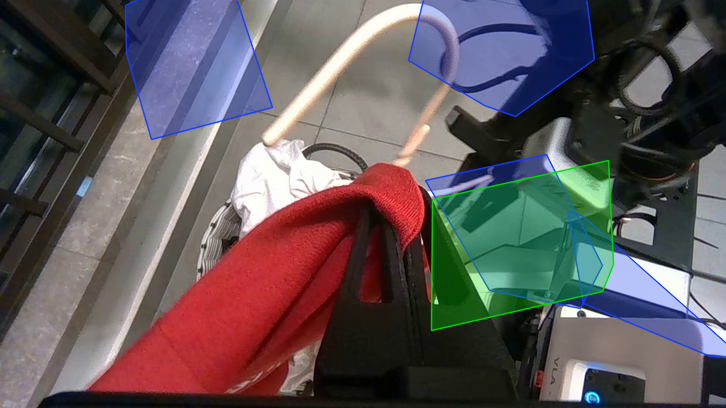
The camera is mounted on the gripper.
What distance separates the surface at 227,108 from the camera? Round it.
approx. 103 cm
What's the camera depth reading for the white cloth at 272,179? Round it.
approx. 64 cm
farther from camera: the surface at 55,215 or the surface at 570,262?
the surface at 55,215
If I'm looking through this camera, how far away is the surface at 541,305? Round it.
approx. 69 cm
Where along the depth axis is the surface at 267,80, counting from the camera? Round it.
approx. 114 cm
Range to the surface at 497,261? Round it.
approx. 72 cm
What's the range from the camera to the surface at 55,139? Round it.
approx. 64 cm
